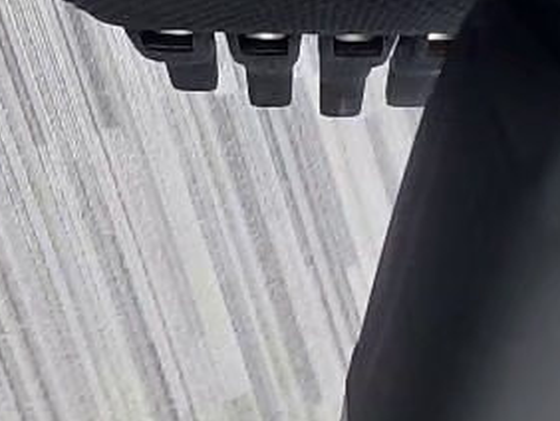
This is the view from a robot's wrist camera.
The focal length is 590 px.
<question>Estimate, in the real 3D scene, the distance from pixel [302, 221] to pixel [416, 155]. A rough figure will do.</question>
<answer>26 in</answer>
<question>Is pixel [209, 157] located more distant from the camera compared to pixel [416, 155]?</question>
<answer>yep</answer>
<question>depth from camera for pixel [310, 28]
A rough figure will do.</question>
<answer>3 in</answer>
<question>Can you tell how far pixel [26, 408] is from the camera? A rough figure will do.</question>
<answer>23 in</answer>
